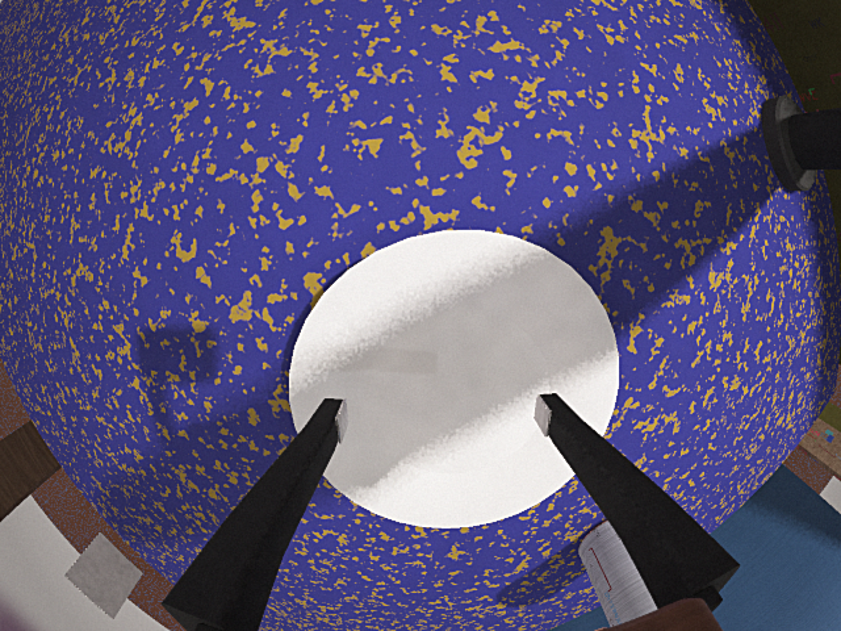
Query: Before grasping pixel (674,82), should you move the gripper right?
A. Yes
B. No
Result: A.
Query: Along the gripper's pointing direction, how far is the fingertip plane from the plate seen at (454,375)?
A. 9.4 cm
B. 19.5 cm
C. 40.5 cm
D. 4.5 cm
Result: D.
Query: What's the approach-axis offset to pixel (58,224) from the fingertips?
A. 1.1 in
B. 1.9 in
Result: B.
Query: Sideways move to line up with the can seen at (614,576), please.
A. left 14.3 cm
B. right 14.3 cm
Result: B.
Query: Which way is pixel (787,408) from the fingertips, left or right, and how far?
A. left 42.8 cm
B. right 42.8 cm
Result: B.
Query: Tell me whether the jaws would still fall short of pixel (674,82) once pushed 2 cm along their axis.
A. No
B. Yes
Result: B.
